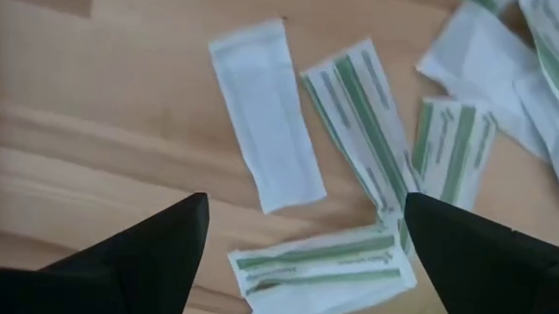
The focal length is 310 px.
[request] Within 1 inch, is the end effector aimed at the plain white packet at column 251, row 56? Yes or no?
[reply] no
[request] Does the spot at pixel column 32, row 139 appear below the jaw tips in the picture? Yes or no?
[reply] No.
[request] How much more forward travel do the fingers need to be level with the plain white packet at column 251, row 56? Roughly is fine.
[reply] That'd be 5 centimeters.
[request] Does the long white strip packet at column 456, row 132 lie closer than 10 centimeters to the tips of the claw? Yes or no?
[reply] yes
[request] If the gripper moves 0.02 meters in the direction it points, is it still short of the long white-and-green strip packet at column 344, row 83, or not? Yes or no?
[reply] yes
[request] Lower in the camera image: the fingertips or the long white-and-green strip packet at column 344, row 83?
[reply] The fingertips are lower in the camera image.
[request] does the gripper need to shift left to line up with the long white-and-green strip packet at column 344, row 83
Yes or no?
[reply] no
